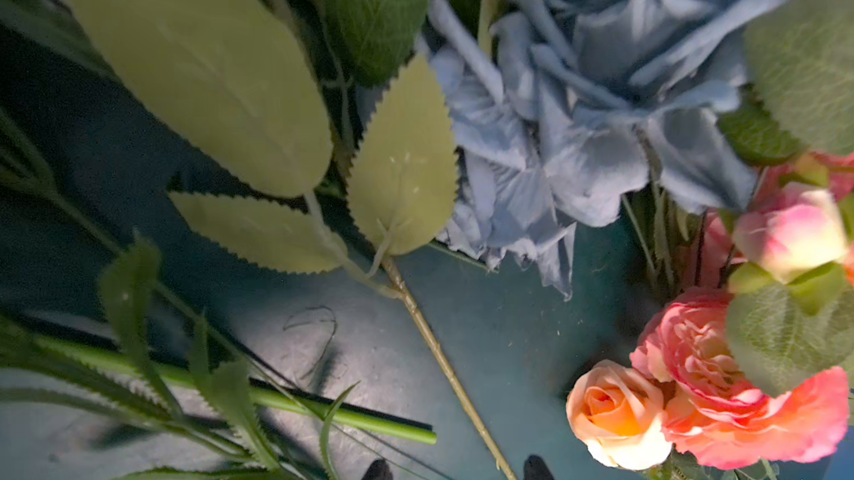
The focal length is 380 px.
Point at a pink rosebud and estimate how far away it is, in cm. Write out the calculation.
Position in the image: (789, 236)
Edge pixels: (773, 195), (807, 271)
Size in the image = √((807 − 773)² + (271 − 195)²) = 83 px
True size ≈ 2.2 cm
Distance from the camera = focal length × true size / size in the image = 380 × 2.2 / 83 = 10.1 cm
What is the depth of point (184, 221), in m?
0.109
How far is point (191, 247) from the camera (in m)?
0.112
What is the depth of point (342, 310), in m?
0.138
